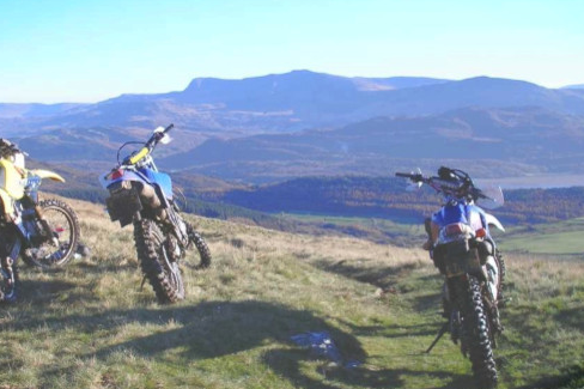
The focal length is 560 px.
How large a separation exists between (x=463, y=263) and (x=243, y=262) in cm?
638

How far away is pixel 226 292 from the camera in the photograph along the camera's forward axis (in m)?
10.5

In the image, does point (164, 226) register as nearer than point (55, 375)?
No

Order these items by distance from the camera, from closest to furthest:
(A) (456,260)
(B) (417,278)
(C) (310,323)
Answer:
(A) (456,260) → (C) (310,323) → (B) (417,278)

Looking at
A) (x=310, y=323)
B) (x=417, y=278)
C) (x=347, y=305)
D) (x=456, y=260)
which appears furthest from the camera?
(x=417, y=278)

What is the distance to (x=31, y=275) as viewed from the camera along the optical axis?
31.5ft

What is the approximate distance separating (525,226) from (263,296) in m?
61.8

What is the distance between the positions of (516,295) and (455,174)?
3.55 m

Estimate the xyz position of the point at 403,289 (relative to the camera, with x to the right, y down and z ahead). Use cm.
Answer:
(267, 226, 1362)

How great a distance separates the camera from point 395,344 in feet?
30.7

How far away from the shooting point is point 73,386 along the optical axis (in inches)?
220

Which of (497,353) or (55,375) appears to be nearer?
(55,375)

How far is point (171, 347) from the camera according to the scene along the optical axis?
726 centimetres

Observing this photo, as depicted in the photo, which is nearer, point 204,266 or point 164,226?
point 164,226

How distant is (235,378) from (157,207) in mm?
3914

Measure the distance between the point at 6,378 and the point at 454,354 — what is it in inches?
252

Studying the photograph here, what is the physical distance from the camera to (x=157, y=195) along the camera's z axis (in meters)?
9.77

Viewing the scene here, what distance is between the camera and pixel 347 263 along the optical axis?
55.1 feet

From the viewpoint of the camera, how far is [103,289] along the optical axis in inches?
373

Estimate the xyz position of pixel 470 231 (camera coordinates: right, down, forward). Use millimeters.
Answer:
(2540, 529, 8151)

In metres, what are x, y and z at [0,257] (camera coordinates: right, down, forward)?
(-4.65, 1.01, 8.81)

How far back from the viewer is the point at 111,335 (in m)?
7.47

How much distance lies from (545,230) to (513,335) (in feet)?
177
